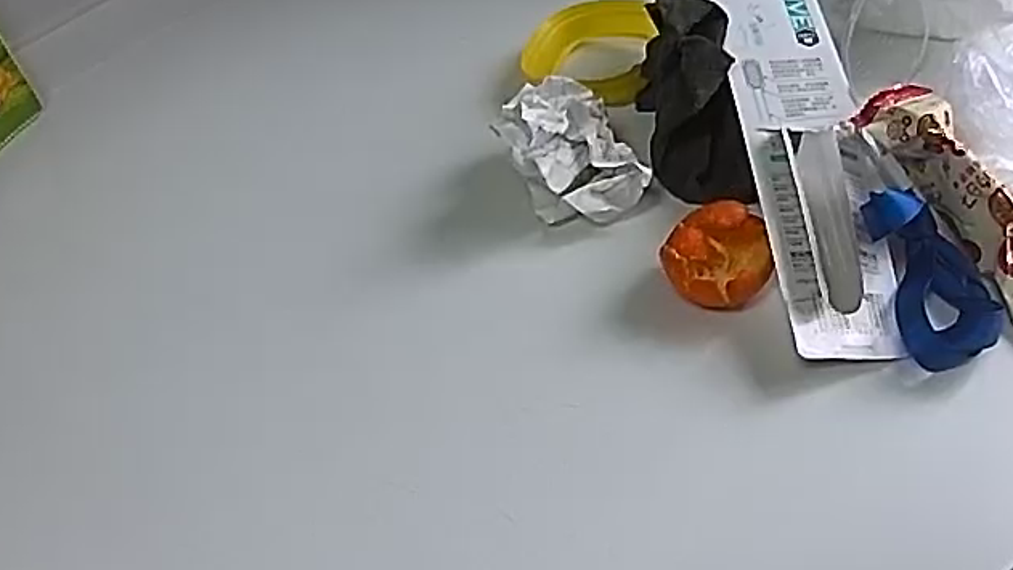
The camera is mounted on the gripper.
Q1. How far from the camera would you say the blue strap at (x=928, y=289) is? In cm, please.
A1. ~38.1 centimetres

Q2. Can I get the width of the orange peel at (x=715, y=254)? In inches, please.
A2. ~1.7 inches

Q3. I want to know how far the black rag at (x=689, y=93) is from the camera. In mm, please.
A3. ~412 millimetres

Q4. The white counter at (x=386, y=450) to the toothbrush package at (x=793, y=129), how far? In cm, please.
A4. ~21.2 centimetres

